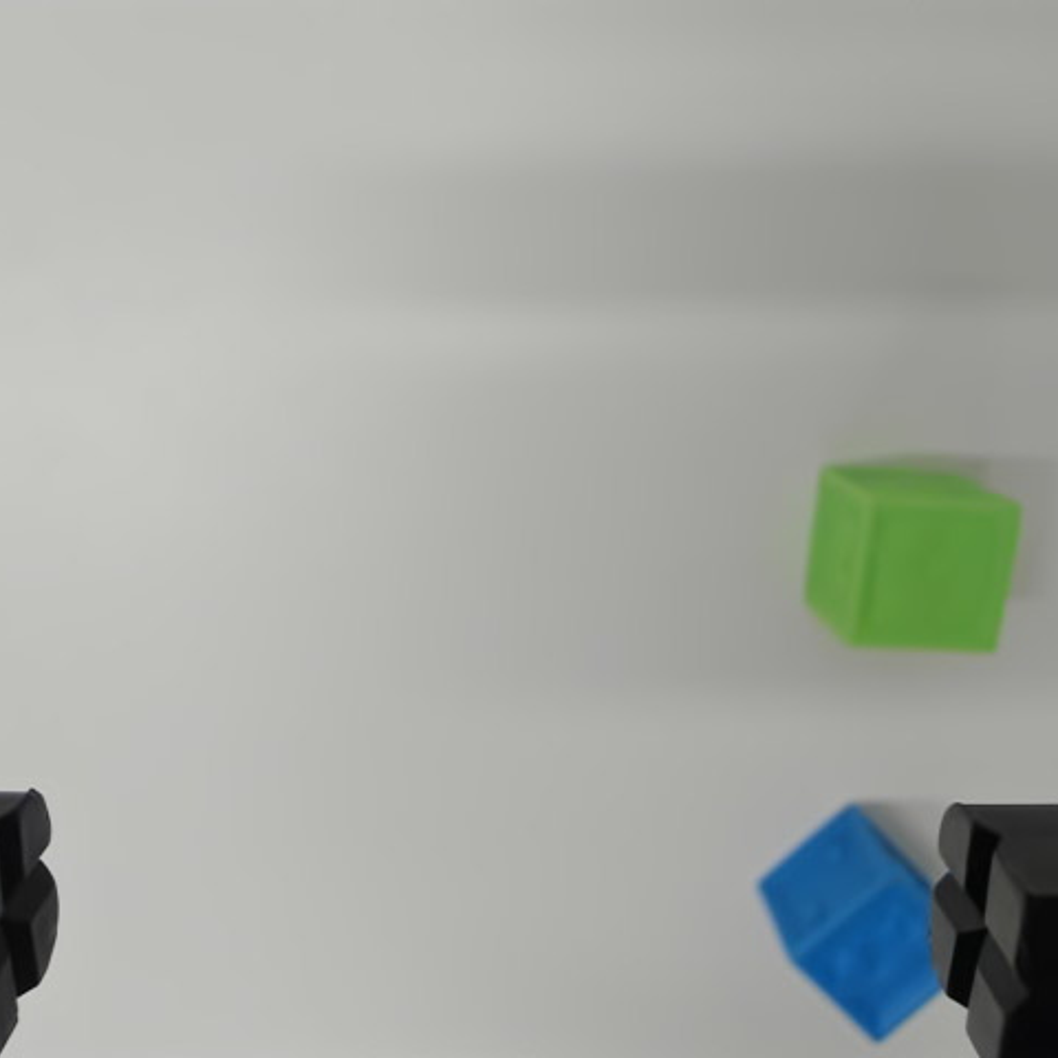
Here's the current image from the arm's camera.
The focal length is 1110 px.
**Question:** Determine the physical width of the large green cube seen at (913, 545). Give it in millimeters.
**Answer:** 70 mm

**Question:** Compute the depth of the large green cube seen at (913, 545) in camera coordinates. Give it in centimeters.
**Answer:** 39.4 cm

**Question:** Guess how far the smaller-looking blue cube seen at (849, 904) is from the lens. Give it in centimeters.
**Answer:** 42.5 cm

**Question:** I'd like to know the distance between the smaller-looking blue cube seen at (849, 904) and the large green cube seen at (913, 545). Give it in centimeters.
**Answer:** 14.1 cm

